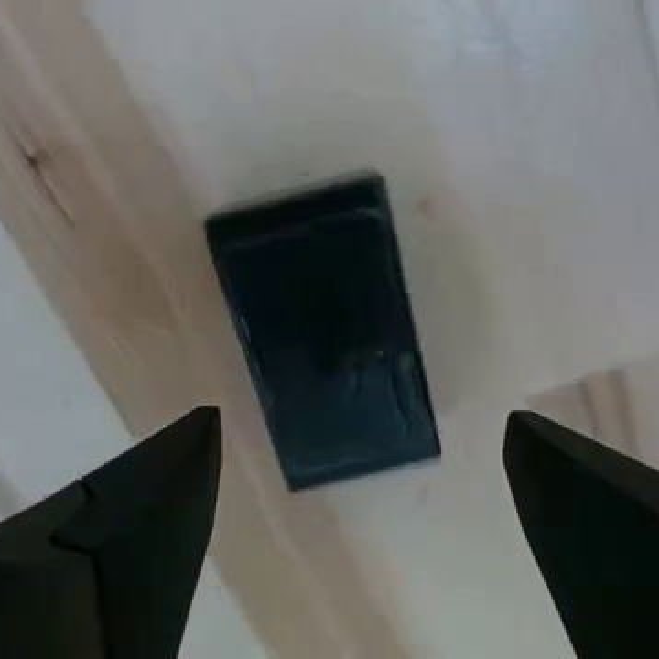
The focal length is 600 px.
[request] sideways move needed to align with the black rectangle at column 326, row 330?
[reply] Left: 7 millimetres.
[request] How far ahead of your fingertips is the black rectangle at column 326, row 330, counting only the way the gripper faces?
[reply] 13 millimetres.
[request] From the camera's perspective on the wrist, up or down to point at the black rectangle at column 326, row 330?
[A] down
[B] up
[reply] [B] up
